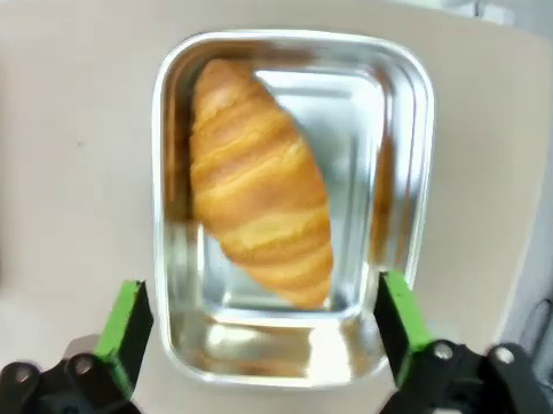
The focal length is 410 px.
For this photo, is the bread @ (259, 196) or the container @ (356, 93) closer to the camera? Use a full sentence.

Looking at the bread @ (259, 196) and the container @ (356, 93), the camera sits closer to the bread.

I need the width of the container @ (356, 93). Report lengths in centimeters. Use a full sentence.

Width-wise, the container @ (356, 93) comes in at 12.8 cm.

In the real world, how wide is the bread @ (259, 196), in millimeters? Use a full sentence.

Measured across, the bread @ (259, 196) comes to 66 mm.

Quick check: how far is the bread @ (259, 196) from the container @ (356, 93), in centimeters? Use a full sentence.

Going straight from the bread @ (259, 196) to the container @ (356, 93) covers 8.7 cm.

